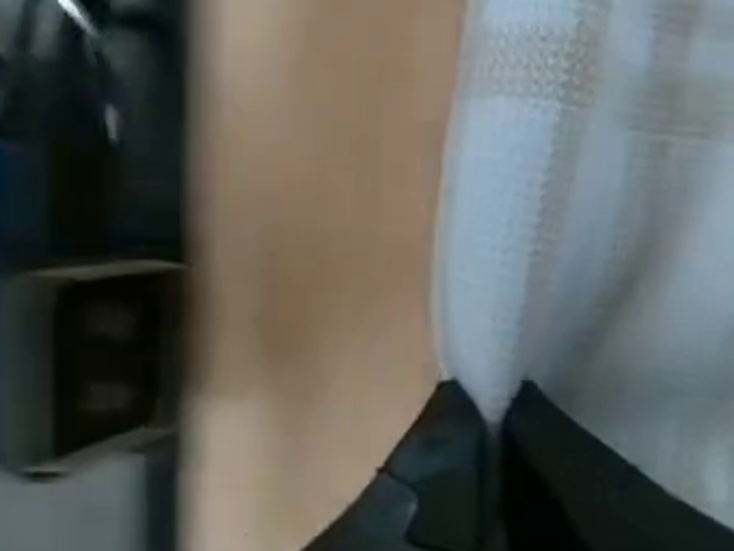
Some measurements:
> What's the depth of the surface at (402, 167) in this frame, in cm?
Somewhere near 15.8 cm.
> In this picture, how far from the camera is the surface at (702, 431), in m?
About 0.138 m.
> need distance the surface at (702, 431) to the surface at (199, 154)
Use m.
Roughly 0.134 m in a straight line.
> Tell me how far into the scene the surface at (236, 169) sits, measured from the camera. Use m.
Looks like 0.177 m.
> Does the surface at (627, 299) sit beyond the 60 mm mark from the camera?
Yes
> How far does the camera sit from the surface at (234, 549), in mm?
Roughly 200 mm.
